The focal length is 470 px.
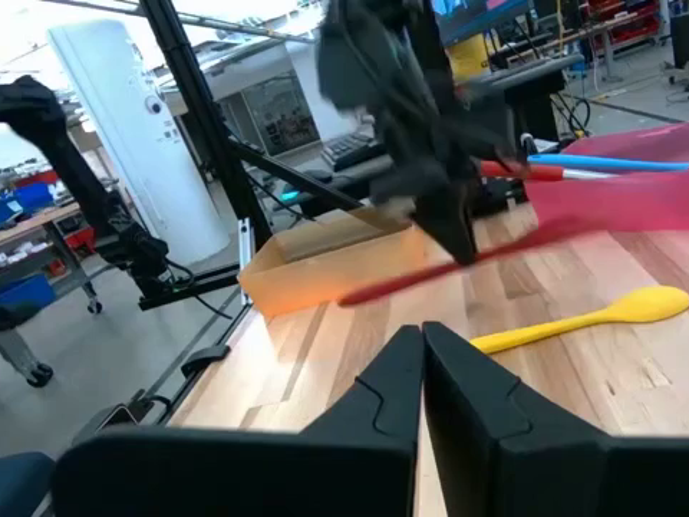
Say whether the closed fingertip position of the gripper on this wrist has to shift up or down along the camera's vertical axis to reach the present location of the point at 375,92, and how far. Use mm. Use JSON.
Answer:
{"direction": "up", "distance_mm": 141}

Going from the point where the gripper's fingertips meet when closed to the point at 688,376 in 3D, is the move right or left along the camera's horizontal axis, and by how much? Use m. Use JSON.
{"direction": "right", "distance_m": 0.215}

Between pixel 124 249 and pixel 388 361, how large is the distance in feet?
2.935

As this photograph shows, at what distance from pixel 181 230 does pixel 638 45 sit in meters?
5.512

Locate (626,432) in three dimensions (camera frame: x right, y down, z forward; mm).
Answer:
(177, 109, 276)

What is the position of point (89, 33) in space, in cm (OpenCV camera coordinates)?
(-218.6, -193.5, 414.2)

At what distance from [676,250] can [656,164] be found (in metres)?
0.155

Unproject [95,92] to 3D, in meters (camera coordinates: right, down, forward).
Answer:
(-2.193, -1.465, 4.249)

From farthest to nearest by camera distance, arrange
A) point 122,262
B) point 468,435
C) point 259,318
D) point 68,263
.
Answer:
point 68,263 > point 122,262 > point 259,318 > point 468,435

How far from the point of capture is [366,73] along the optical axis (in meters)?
0.334

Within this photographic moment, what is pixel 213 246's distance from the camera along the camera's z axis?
16.211 feet

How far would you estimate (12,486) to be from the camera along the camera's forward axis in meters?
1.130

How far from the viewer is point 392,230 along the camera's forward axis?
0.764m

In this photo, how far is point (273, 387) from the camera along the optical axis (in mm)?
488

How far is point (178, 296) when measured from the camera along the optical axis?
0.917m

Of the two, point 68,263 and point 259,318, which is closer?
point 259,318

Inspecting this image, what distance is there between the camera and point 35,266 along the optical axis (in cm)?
419.9

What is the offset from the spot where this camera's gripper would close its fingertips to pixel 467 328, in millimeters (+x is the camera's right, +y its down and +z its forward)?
(104, 51, 348)

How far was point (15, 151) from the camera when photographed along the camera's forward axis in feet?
13.630

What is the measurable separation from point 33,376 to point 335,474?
13.022ft

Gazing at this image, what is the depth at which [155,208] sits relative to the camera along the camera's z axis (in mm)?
4708

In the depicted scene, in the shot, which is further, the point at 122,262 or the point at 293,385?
the point at 122,262

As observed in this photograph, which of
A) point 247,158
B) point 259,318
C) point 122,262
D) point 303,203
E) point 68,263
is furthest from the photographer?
point 68,263

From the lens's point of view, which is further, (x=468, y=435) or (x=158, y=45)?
(x=158, y=45)

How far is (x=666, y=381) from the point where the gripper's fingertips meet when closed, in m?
0.287

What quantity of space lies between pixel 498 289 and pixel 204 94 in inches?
21.62

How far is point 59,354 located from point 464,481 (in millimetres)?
4332
